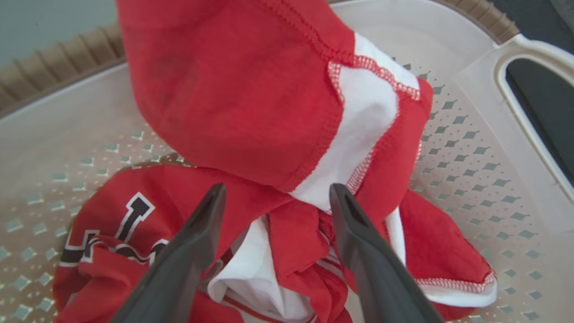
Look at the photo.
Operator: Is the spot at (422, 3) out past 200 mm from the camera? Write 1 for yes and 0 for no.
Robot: 0
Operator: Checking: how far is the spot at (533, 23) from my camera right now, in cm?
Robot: 27.0 cm.
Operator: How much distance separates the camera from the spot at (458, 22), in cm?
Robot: 15.2 cm.
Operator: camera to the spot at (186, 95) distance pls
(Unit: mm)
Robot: 106 mm.
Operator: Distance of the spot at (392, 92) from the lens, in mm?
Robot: 115 mm.
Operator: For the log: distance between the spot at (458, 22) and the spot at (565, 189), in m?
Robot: 0.109 m.
